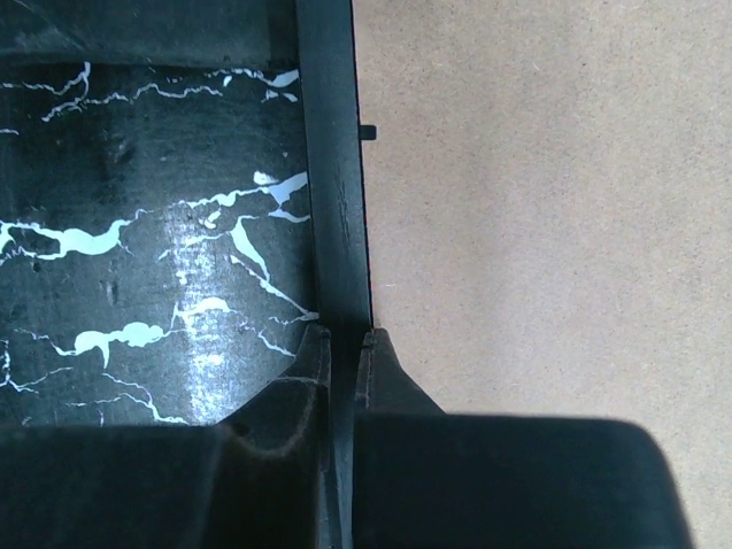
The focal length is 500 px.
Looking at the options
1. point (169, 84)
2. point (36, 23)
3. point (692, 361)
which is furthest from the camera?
point (692, 361)

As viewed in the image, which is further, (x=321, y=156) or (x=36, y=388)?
(x=36, y=388)

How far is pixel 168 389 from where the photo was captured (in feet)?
0.559

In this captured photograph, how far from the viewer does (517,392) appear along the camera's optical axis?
0.172 m

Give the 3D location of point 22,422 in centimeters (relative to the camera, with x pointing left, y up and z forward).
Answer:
(11.5, -5.0, 16.8)

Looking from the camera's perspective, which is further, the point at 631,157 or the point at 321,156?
the point at 631,157

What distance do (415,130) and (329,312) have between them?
0.210 ft

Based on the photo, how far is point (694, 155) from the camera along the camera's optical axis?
0.167 m

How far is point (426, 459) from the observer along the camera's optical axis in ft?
0.103

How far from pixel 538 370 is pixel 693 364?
0.061 meters

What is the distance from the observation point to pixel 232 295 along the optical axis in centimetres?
16.7

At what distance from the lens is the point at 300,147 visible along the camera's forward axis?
0.527ft

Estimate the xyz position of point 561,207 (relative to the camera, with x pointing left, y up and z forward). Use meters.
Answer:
(-0.066, 0.023, 0.165)

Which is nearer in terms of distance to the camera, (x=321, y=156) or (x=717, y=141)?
(x=321, y=156)

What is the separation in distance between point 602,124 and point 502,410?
0.337ft

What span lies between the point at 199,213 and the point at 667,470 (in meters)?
0.152

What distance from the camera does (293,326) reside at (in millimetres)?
171

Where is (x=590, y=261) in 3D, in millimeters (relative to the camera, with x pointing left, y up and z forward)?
(-76, 4, 167)

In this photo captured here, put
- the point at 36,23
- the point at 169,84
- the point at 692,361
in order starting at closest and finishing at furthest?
the point at 36,23, the point at 169,84, the point at 692,361

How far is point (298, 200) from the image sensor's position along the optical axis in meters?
0.164

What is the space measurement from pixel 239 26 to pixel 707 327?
0.186 m

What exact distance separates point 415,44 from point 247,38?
5.1 cm

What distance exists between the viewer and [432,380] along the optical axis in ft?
0.549
